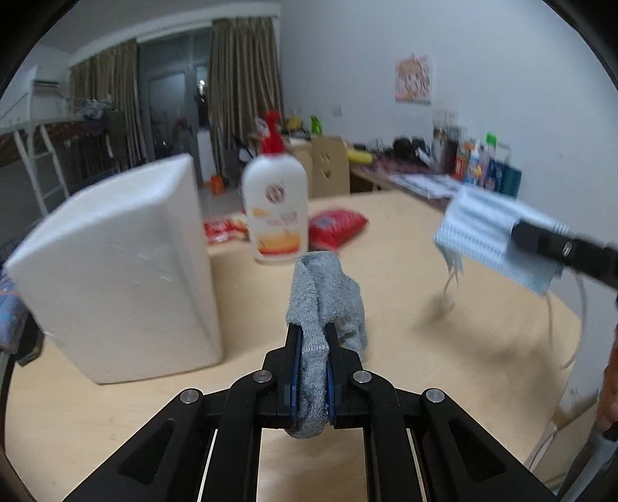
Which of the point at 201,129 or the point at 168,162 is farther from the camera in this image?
the point at 201,129

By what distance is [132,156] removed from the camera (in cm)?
241.3

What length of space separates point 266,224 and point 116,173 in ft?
11.678

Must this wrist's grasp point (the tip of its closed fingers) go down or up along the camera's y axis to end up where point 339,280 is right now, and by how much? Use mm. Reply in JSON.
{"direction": "up", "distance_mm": 28}

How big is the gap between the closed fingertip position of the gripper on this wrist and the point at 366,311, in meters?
0.143

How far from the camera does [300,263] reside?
14.9 centimetres

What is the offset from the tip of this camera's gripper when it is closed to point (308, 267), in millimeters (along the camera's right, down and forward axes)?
(-1, -35, 20)

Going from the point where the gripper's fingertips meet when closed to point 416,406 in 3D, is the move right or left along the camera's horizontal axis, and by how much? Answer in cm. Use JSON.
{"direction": "right", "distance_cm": 3.8}

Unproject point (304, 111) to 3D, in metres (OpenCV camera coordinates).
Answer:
(-0.071, -1.854, 2.368)

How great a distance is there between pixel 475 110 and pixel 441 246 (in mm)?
1150

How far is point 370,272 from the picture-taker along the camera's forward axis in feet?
1.036

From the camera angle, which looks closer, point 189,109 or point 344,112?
point 344,112

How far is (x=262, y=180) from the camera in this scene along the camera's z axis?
25.9 cm

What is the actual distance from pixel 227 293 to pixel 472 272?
1.198ft

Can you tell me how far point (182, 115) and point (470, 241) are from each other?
3.873 m

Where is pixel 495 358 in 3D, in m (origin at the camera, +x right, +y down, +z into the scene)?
(0.203, 0.099, 0.189)

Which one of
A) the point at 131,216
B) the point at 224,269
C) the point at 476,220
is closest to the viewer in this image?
the point at 131,216

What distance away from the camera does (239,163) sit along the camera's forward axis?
275.9cm

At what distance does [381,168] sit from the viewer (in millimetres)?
865

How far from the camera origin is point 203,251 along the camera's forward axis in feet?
0.803

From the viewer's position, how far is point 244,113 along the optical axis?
2.814 meters

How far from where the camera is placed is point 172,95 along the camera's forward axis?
7.650 feet

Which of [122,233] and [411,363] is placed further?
[411,363]

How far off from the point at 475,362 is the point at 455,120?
120.3 cm

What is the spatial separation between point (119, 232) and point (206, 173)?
3.715 m

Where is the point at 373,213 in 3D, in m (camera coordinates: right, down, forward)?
(0.133, -0.116, 0.480)

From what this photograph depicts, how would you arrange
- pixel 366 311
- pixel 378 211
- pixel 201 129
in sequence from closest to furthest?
1. pixel 366 311
2. pixel 378 211
3. pixel 201 129
